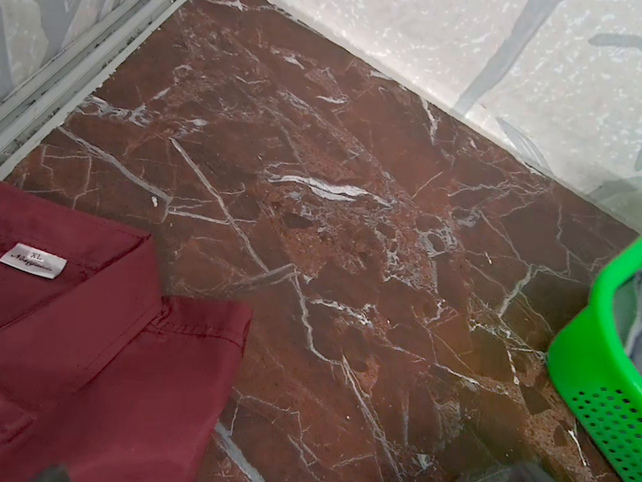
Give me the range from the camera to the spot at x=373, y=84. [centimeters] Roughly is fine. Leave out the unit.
51
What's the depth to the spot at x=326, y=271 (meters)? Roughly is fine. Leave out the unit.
0.38
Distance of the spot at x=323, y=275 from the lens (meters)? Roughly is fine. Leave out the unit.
0.38
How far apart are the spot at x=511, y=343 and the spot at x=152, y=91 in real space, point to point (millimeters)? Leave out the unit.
394
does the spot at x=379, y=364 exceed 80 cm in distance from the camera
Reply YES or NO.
NO
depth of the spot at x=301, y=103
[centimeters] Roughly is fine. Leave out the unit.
46
